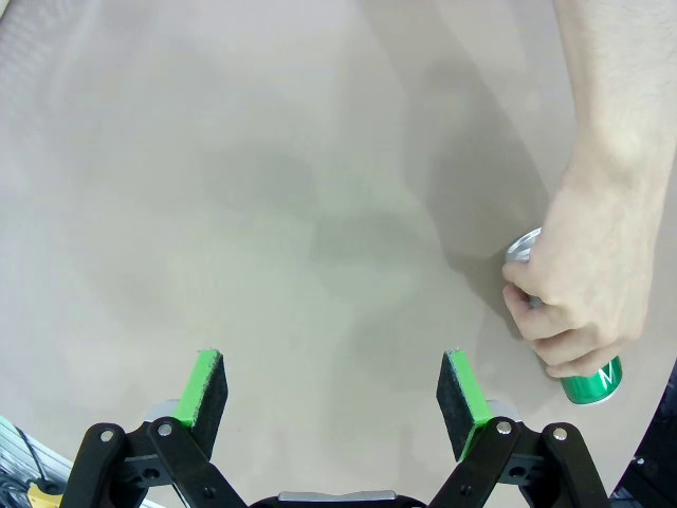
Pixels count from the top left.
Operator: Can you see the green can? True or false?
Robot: true
